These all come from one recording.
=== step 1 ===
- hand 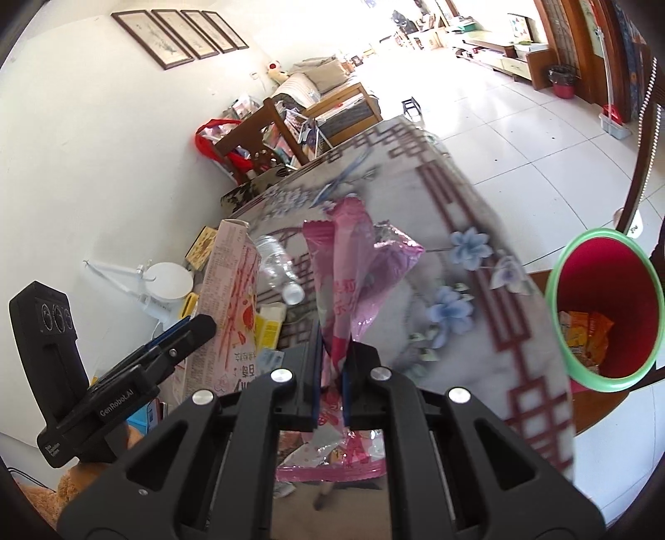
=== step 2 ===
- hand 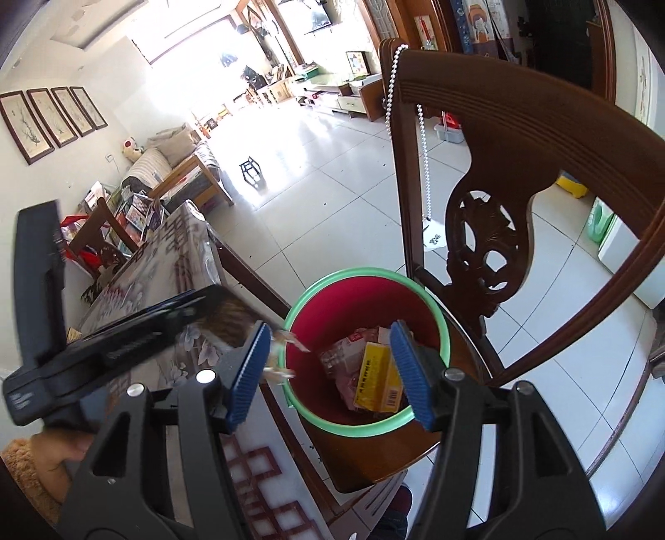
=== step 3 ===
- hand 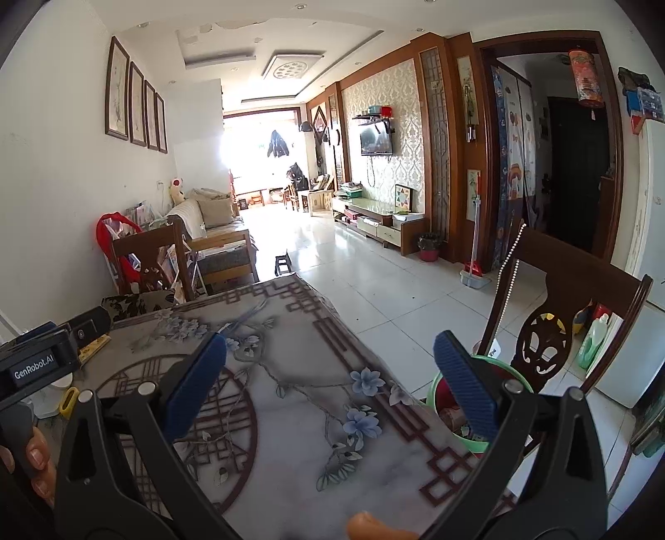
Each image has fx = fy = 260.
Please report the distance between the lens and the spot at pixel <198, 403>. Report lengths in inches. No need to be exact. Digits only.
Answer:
3
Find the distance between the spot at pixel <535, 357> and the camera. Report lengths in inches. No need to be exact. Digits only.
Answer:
18
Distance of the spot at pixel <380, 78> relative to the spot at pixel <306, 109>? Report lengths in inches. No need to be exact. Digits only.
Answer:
110
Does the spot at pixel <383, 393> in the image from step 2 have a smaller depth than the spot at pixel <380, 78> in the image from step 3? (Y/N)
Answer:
Y
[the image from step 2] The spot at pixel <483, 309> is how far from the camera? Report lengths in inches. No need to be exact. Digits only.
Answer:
14
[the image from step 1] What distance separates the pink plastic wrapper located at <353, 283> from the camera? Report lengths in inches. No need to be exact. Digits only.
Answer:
3
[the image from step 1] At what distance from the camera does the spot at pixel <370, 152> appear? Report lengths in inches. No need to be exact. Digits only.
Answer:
22
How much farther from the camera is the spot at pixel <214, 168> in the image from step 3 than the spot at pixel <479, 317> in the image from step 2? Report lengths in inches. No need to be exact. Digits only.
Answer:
115
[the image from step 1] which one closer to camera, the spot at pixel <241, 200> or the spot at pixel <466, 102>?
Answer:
spot at pixel <241, 200>
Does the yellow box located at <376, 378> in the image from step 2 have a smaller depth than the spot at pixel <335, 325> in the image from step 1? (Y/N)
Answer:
N
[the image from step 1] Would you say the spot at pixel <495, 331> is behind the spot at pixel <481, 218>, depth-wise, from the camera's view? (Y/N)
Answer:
N
